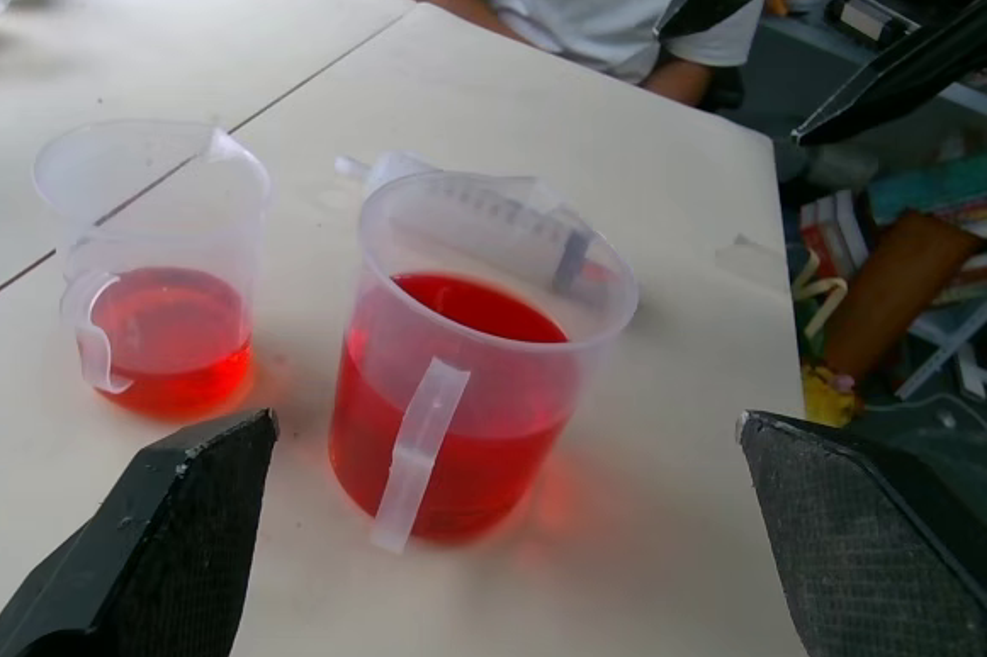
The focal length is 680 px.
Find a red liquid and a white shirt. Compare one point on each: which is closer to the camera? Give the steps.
Red liquid: pixel (177, 362), depth ≈ 24.6 cm
White shirt: pixel (597, 19), depth ≈ 92.5 cm
Compare the depths: 24.6 < 92.5
Closer: red liquid
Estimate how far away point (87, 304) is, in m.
0.221
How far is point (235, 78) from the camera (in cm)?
46.9
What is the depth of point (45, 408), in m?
0.248
